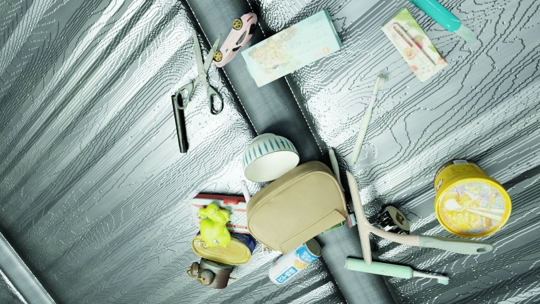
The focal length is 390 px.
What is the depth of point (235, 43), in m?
0.712
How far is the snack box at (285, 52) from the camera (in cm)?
71.3
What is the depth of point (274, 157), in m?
0.755
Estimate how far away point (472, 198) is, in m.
0.655
